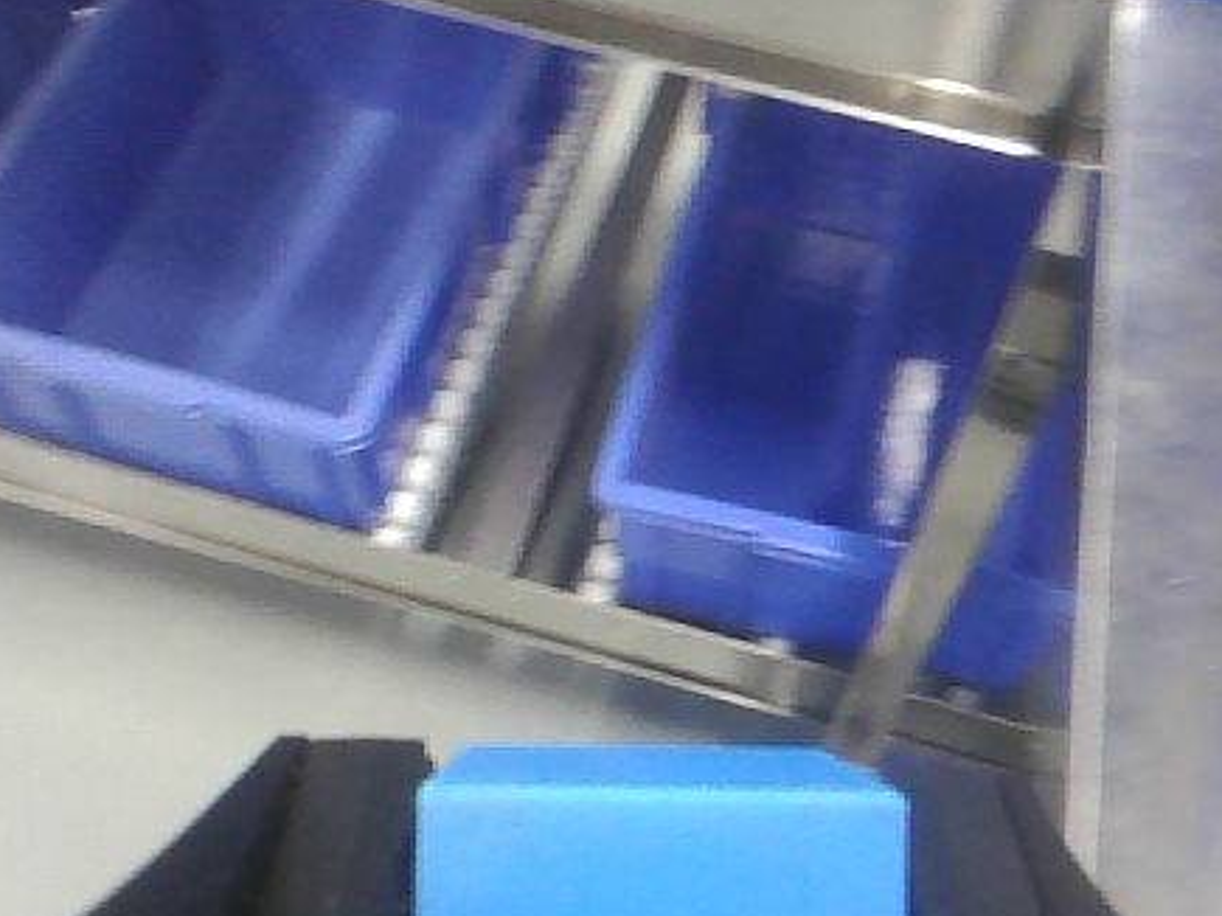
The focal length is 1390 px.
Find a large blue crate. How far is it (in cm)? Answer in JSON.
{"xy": [200, 276], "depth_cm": 119.3}
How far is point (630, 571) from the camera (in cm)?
100.8
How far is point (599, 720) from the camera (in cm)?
123.2
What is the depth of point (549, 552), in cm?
109.9
